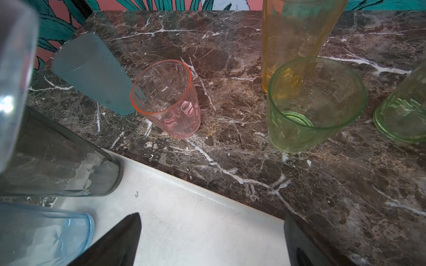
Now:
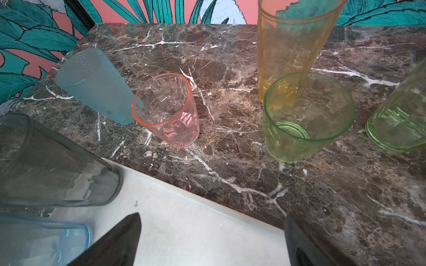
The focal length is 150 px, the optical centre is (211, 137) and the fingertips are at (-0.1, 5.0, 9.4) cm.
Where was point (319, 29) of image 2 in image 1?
[327, 13]
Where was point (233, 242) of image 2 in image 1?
[235, 232]
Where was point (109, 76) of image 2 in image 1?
[106, 63]
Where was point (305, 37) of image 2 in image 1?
[311, 23]
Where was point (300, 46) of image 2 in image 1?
[306, 33]
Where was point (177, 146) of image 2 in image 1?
[177, 136]
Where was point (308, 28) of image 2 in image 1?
[316, 12]
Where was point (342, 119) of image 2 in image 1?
[349, 108]
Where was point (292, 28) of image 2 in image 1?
[299, 12]
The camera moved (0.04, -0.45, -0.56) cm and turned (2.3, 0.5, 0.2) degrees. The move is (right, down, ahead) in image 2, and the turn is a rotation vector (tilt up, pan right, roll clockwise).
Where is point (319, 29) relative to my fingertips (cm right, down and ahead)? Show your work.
Same point in image 1: (327, 13)
Lens distortion: small
Without the rotation = (327, 13) rotated by (-2.3, -0.5, -0.2) degrees = (321, 23)
Shift in y = 23 - 29 = -6 px, too small to triangulate
Depth by eye ~ 14.5 cm
Right of the camera ~ 10.5 cm
Down from the camera ~ -9.8 cm
From the fingertips = (right, down, depth) - fingertips = (10.5, -9.8, 14.5) - (-0.1, 5.0, 9.4) = (10.6, -14.8, 5.1) cm
Would closing now pinch that exact spot? no
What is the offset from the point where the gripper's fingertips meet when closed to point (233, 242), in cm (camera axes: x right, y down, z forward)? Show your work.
Same point in image 1: (235, 232)
Lens distortion: small
Without the rotation = (235, 232) rotated by (-2.3, -0.5, -0.2) degrees = (235, 240)
Shift in x = 235 - 233 = 2 px, too small to triangulate
Depth by eye ~ 18.6 cm
Right of the camera ~ 2.8 cm
Down from the camera ~ 12.2 cm
From the fingertips = (right, down, depth) - fingertips = (2.8, 12.2, 18.6) - (-0.1, 5.0, 9.4) = (2.9, 7.2, 9.2) cm
Would closing now pinch that exact spot? no
